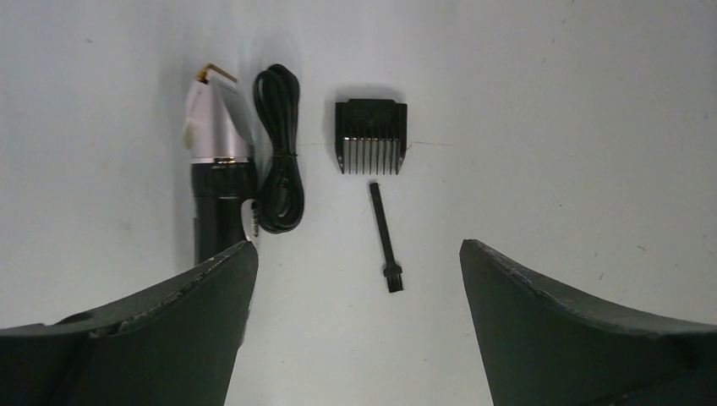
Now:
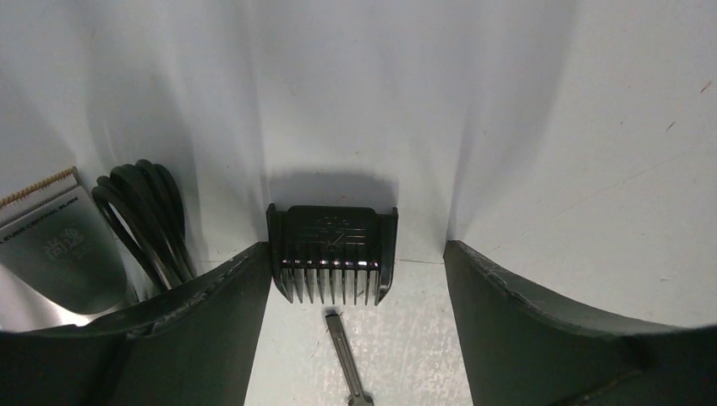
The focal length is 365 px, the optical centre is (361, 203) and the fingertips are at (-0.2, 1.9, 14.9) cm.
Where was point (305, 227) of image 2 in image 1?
[356, 112]
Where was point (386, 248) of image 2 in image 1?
[402, 127]
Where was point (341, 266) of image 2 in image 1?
[375, 139]
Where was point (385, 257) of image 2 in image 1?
[401, 134]
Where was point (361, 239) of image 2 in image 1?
[387, 119]
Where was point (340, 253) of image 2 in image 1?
[374, 131]
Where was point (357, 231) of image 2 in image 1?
[384, 114]
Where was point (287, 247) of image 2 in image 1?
[345, 126]
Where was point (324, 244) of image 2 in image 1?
[365, 122]
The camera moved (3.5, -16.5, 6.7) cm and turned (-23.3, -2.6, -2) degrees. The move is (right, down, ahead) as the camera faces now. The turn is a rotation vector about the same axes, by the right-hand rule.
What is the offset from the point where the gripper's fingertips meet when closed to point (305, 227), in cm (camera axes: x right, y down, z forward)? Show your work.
In image 1: (356, 112)
Lens distortion: small
With the camera's turn undone = (356, 112) rotated by (23.3, 2.6, 2) degrees = (380, -75)
Parallax in y = -75 − 227 = -302 px
Pixels from centre = -75 − 203 = -278 px
Depth = (focal length × move down − pixels from centre × move ahead) / parallax = (365 × (-16.5) − (-278) × 6.7) / (-302) = (-6022.5 − (-1862.6)) / (-302) = -4159.9 / (-302) = 13.8 cm
Right of the camera = (x − centre x) × depth / focal length = (305 − 361) × 13.8 / 365 = -2.1 cm
Down from the camera = (y − centre y) × depth / focal length = (227 − 203) × 13.8 / 365 = 0.9 cm
From the fingertips = (right, down, depth) − fingertips = (-2.1, 0.9, 13.8) − (-0.2, 1.9, 14.9) = (-1.9, -1.0, -1.1) cm
Between the fingers? maybe
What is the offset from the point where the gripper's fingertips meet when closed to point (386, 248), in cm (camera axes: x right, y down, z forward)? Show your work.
In image 1: (402, 127)
Lens distortion: small
With the camera's turn undone = (402, 127) rotated by (23.3, 2.6, 2) degrees = (435, -52)
Parallax in y = -52 − 248 = -300 px
Pixels from centre = -52 − 203 = -255 px
Depth = (focal length × move down − pixels from centre × move ahead) / parallax = (365 × (-16.5) − (-255) × 6.7) / (-300) = (-6022.5 − (-1708.5)) / (-300) = -4314 / (-300) = 14.4 cm
Right of the camera = (x − centre x) × depth / focal length = (386 − 361) × 14.4 / 365 = 1.0 cm
Down from the camera = (y − centre y) × depth / focal length = (248 − 203) × 14.4 / 365 = 1.8 cm
From the fingertips = (right, down, depth) − fingertips = (1.0, 1.8, 14.4) − (-0.2, 1.9, 14.9) = (1.2, -0.1, -0.5) cm
Between the fingers? yes
